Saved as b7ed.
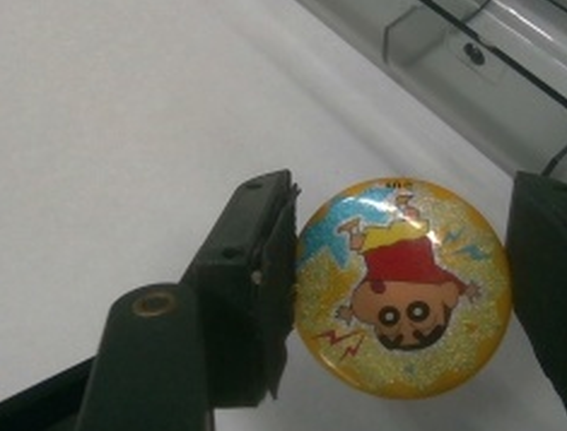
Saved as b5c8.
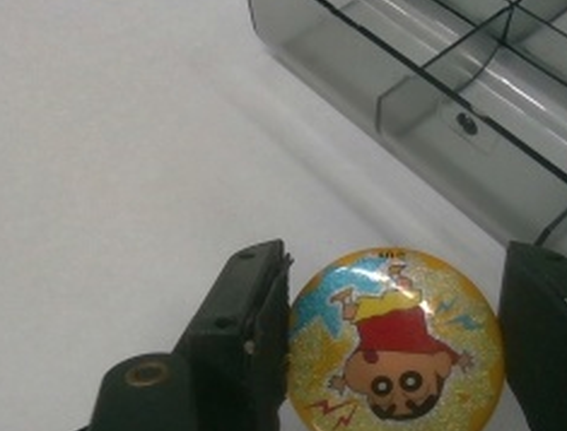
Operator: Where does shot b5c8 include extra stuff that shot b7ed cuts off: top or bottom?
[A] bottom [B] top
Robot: [B] top
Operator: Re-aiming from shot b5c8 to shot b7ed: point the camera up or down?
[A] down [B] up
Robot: [A] down
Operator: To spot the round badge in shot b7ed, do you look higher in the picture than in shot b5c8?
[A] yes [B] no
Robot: [A] yes
